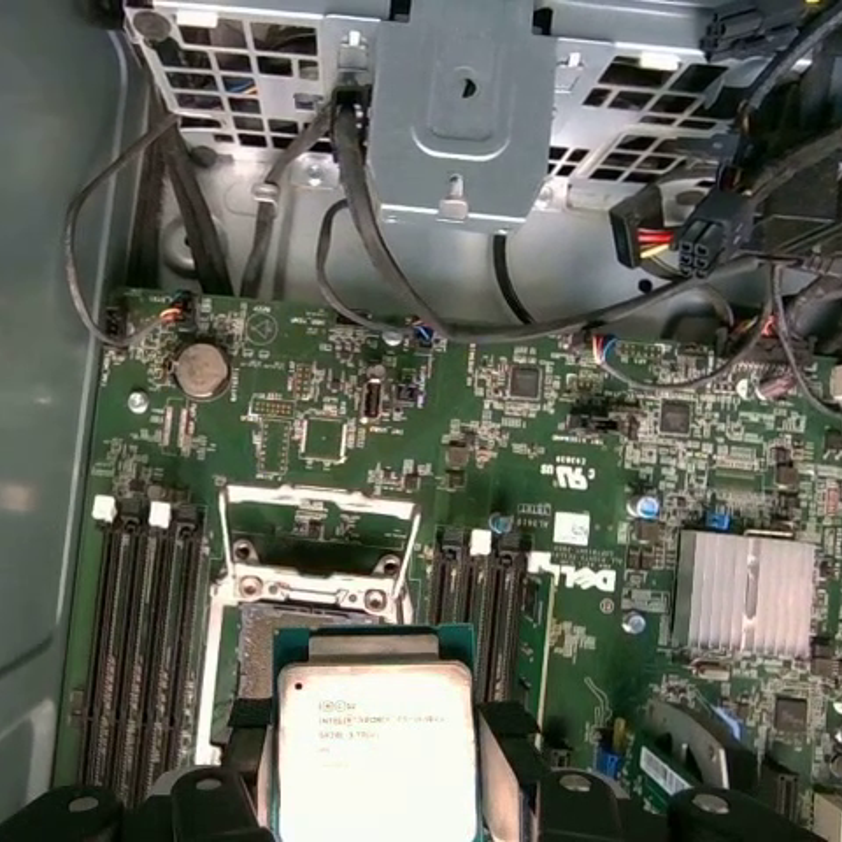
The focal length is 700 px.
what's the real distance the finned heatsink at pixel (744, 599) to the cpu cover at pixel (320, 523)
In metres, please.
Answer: Somewhere around 0.155 m.
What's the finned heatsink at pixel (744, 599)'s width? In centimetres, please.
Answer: It's about 4.6 cm across.
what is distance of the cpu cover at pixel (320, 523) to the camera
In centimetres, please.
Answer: 26.2 cm from the camera.
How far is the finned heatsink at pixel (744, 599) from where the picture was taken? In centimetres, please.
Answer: I'd estimate 24.7 cm.
